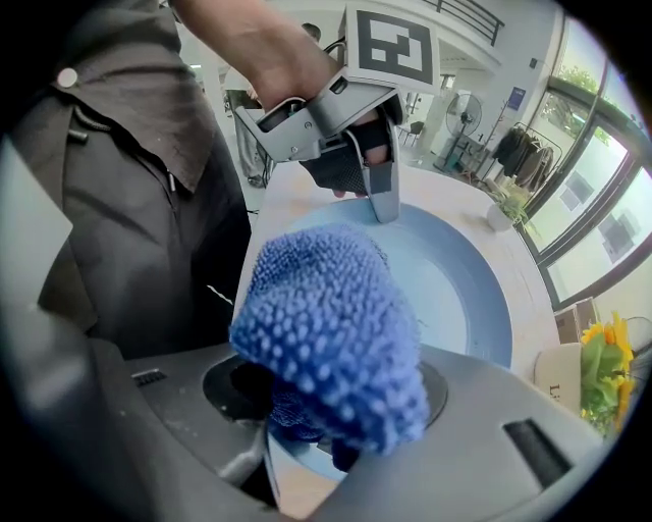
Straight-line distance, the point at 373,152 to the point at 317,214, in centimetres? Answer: 7.7 centimetres.
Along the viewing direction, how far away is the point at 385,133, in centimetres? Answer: 11.0 centimetres.
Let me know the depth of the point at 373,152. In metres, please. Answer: 0.115 metres.
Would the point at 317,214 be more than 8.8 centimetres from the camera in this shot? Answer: Yes.
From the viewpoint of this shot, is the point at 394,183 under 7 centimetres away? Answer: No.
